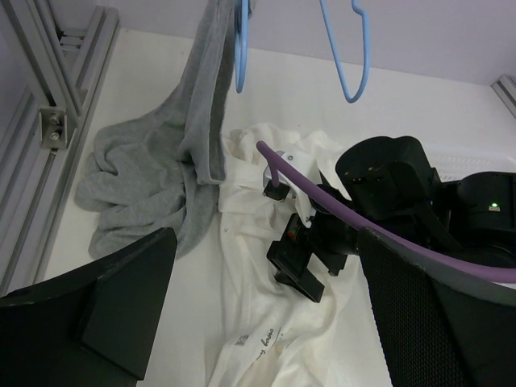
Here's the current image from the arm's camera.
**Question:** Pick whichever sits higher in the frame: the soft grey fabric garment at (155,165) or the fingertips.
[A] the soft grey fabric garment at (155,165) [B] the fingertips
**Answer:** A

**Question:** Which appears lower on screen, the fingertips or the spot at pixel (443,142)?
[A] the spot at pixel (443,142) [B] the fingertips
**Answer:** B

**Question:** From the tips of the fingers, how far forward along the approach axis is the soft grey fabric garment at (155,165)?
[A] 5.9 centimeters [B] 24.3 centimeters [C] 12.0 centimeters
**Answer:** B

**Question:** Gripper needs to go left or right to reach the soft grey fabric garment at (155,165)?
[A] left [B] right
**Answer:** A

